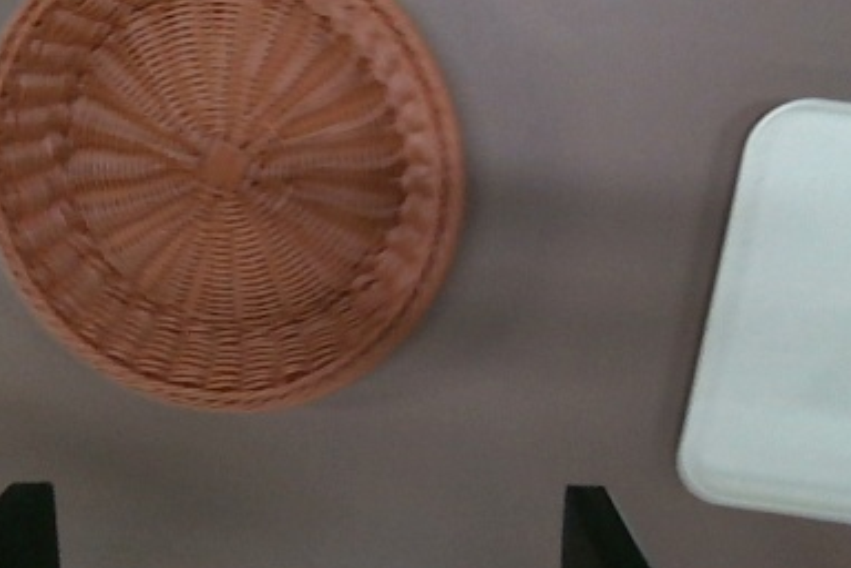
right of the claw: the basket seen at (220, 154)? Answer: No.
How far forward along the gripper's pointing direction does the basket sit relative to the gripper's fingertips? Answer: 39 cm.
image from the wrist: is it up or down to get on the basket Answer: Up.
